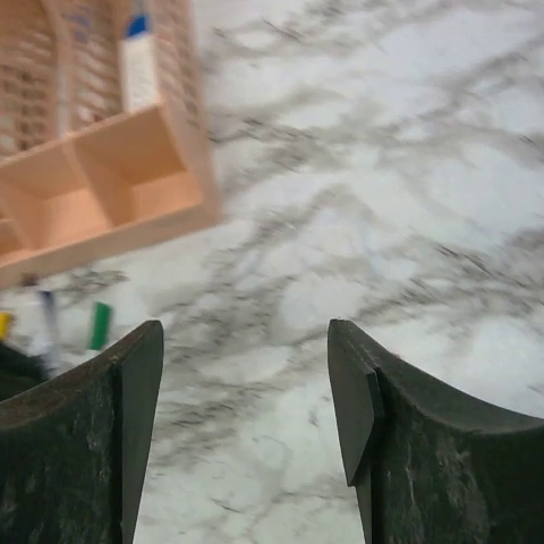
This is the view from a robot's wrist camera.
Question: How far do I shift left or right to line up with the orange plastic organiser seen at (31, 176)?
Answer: 18.8 centimeters to the left

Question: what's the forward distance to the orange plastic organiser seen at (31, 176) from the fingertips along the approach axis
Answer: 22.4 centimeters

